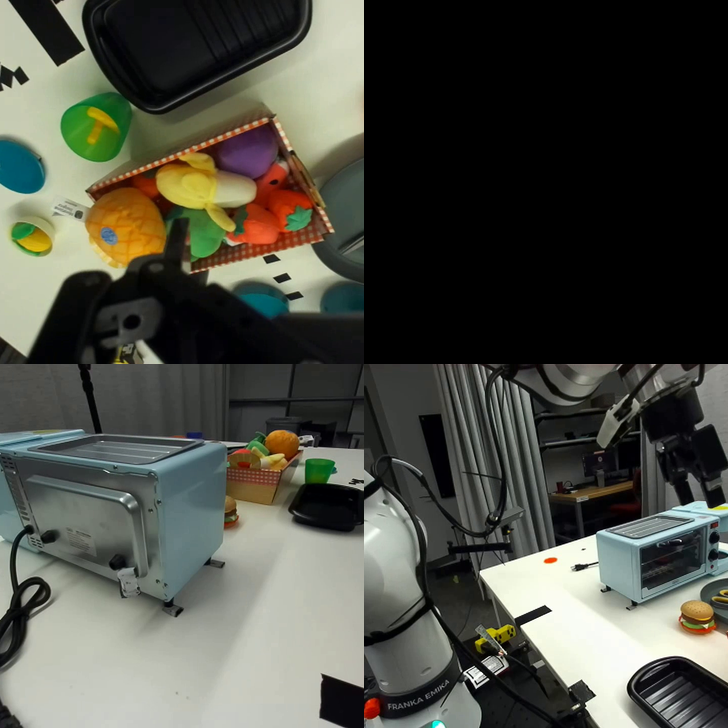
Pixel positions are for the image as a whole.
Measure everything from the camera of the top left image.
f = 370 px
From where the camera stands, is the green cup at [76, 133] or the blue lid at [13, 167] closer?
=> The green cup
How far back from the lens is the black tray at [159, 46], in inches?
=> About 18.0 inches
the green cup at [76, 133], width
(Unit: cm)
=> About 8.9 centimetres
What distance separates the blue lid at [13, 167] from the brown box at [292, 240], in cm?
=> About 44.9 centimetres
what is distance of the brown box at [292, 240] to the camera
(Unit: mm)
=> About 475 millimetres
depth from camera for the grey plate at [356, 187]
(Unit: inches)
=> About 20.5 inches
